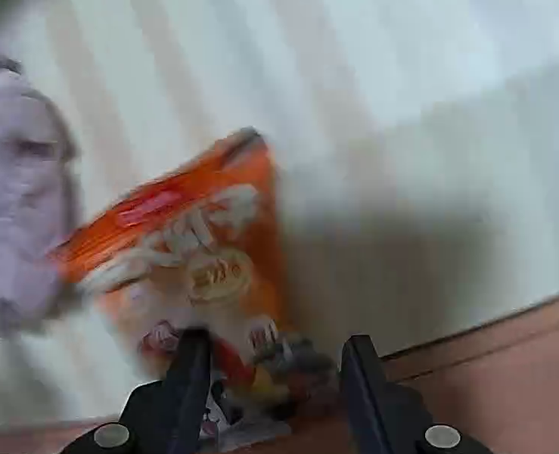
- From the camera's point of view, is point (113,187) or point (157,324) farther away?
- point (113,187)
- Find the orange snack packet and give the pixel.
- (200,259)
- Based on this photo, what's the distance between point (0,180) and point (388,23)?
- 14.1 centimeters
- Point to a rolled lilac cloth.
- (4,184)
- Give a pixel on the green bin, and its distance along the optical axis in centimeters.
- green bin not visible
